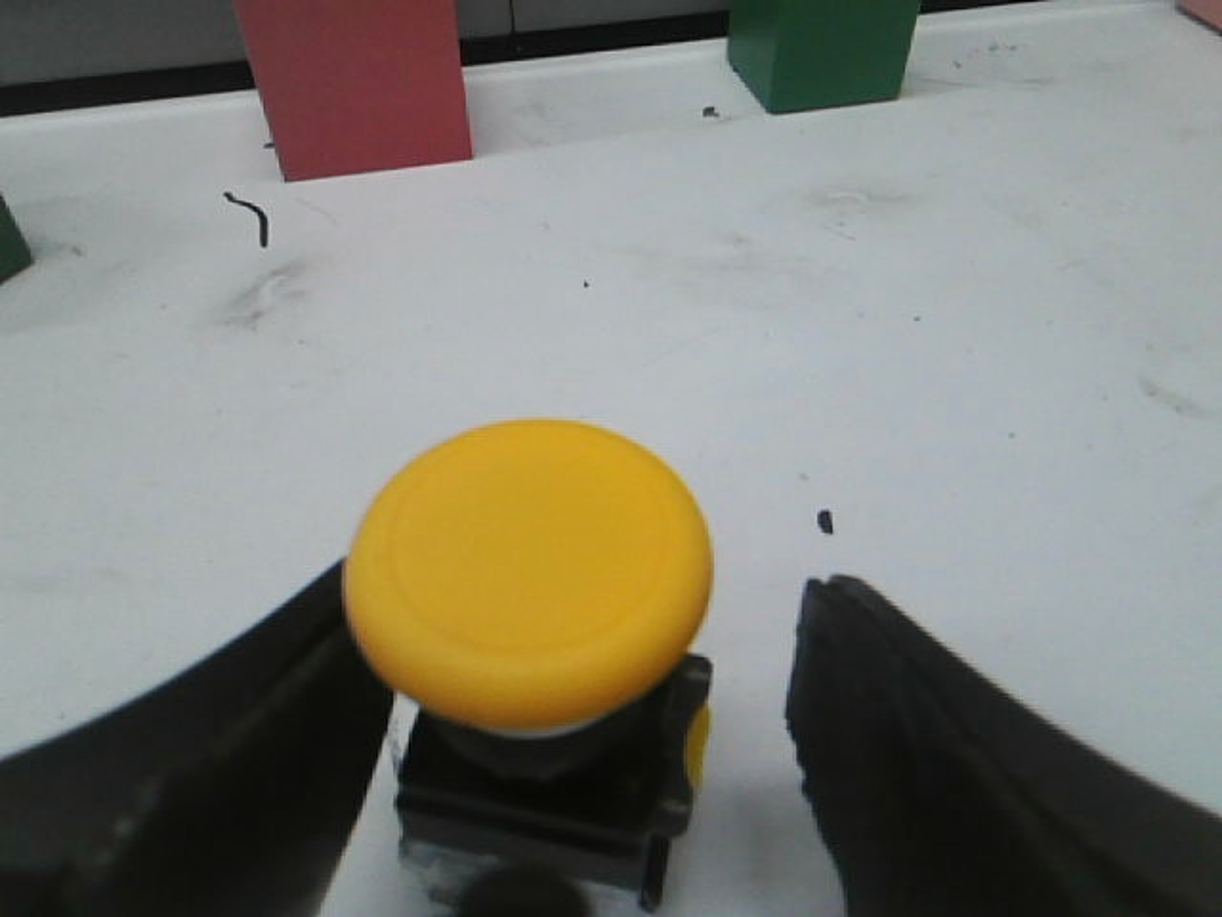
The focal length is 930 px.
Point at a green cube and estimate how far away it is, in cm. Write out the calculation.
Position in the image: (804, 56)
Endpoints: (730, 56), (907, 56)
Size in pixels = 907 − 730 = 177 px
Real size ≈ 6.2 cm
Distance from the camera = focal length × real size ÷ size in pixels = 930 × 6.2 ÷ 177 = 32.6 cm
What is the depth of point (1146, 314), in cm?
24.5
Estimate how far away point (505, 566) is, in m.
0.092
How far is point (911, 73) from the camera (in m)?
0.349
